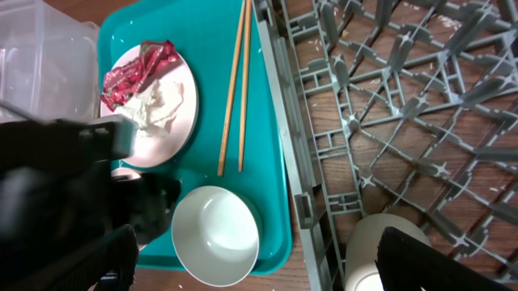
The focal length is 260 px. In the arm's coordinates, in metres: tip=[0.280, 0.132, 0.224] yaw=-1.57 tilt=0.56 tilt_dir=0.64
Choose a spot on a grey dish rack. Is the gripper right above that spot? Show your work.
Grey dish rack: at (482, 16)
Going straight down, the gripper lands at: (323, 180)
Gap right in the picture ~ 0.119 m
Gap up in the picture ~ 0.129 m
Picture right, in the arm's axes = (cos(yaw), sin(yaw)) = (cos(-1.57), sin(-1.57)) = (0.001, -1.000)
Picture up, in the arm's axes = (-sin(yaw), cos(yaw)) = (1.000, 0.001)
Move = gap right * picture right + gap up * picture up = 0.119 * (0.001, -1.000) + 0.129 * (1.000, 0.001) = (0.129, -0.119) m
Target = tip + move = (0.280, 0.132) + (0.129, -0.119) = (0.409, 0.013) m
Distance to move = sqrt(0.129**2 + (-0.119)**2) = 0.176 m
Lined up (within 0.02 m)? 0.176 >= 0.02, so no
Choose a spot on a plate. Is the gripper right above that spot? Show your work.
Plate: at (155, 149)
Going straight down, the gripper lands at: (323, 180)
Gap right in the picture ~ -0.251 m
Gap up in the picture ~ 0.031 m
Picture right, in the arm's axes = (cos(yaw), sin(yaw)) = (cos(-1.57), sin(-1.57)) = (0.001, -1.000)
Picture up, in the arm's axes = (-sin(yaw), cos(yaw)) = (1.000, 0.001)
Move = gap right * picture right + gap up * picture up = -0.251 * (0.001, -1.000) + 0.031 * (1.000, 0.001) = (0.031, 0.251) m
Target = tip + move = (0.280, 0.132) + (0.031, 0.251) = (0.311, 0.383) m
Distance to move = sqrt(0.031**2 + 0.251**2) = 0.253 m
Lined up (within 0.02 m)? 0.253 >= 0.02, so no
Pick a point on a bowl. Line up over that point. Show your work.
Bowl: at (214, 233)
Going straight down, the gripper lands at: (323, 180)
Gap right in the picture ~ -0.146 m
Gap up in the picture ~ -0.082 m
Picture right, in the arm's axes = (cos(yaw), sin(yaw)) = (cos(-1.57), sin(-1.57)) = (0.001, -1.000)
Picture up, in the arm's axes = (-sin(yaw), cos(yaw)) = (1.000, 0.001)
Move = gap right * picture right + gap up * picture up = -0.146 * (0.001, -1.000) + (-0.082) * (1.000, 0.001) = (-0.082, 0.146) m
Target = tip + move = (0.280, 0.132) + (-0.082, 0.146) = (0.198, 0.278) m
Distance to move = sqrt((-0.082)**2 + 0.146**2) = 0.167 m
Already lined up (within 0.02 m)? 0.167 >= 0.02, so no
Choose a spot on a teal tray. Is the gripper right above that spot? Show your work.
Teal tray: at (197, 24)
Going straight down, the gripper lands at: (323, 180)
Gap right in the picture ~ -0.185 m
Gap up in the picture ~ 0.215 m
Picture right, in the arm's axes = (cos(yaw), sin(yaw)) = (cos(-1.57), sin(-1.57)) = (0.001, -1.000)
Picture up, in the arm's axes = (-sin(yaw), cos(yaw)) = (1.000, 0.001)
Move = gap right * picture right + gap up * picture up = -0.185 * (0.001, -1.000) + 0.215 * (1.000, 0.001) = (0.215, 0.185) m
Target = tip + move = (0.280, 0.132) + (0.215, 0.185) = (0.495, 0.317) m
Distance to move = sqrt(0.215**2 + 0.185**2) = 0.284 m
Lined up (within 0.02 m)? 0.284 >= 0.02, so no
